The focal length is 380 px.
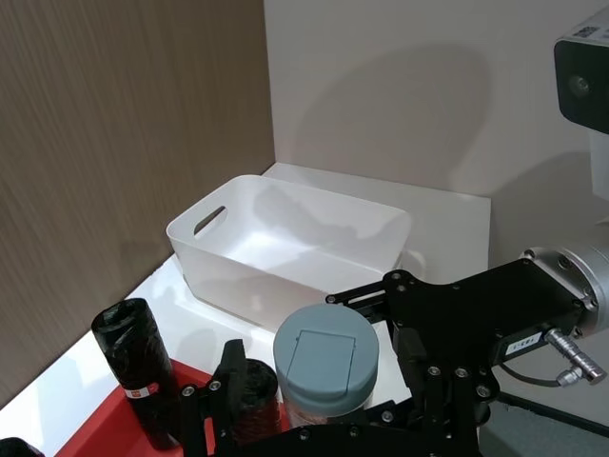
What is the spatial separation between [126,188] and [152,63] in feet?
0.588

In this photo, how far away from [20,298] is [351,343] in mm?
422

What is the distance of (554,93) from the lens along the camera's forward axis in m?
0.620

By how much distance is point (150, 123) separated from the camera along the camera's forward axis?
1.774ft

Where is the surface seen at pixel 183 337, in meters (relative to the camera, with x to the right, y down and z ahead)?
(-0.164, 0.152, 0.497)

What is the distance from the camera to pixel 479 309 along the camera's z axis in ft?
0.654

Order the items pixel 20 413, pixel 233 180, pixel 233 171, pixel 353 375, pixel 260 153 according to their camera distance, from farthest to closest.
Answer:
pixel 260 153
pixel 233 171
pixel 233 180
pixel 20 413
pixel 353 375

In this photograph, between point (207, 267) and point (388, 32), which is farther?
point (388, 32)

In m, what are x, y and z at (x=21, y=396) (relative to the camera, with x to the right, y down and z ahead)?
(-0.333, 0.203, 0.435)

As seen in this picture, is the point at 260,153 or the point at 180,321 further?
the point at 260,153

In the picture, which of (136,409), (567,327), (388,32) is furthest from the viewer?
(388,32)

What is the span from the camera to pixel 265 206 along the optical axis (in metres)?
0.643

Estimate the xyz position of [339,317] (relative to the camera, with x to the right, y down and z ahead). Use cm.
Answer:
(1.6, 4.6, 18.4)

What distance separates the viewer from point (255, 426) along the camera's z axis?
25.5 cm

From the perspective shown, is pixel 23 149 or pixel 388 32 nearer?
pixel 23 149

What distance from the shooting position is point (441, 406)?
0.480 ft

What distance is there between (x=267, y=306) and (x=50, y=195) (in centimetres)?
28.2

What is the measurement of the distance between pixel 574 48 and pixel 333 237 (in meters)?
0.476

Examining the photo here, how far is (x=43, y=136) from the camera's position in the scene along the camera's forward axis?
40.4 cm

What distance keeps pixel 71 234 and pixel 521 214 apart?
0.778 m

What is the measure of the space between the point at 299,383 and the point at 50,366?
461 mm

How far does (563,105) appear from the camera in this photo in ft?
0.567

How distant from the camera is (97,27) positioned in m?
0.435
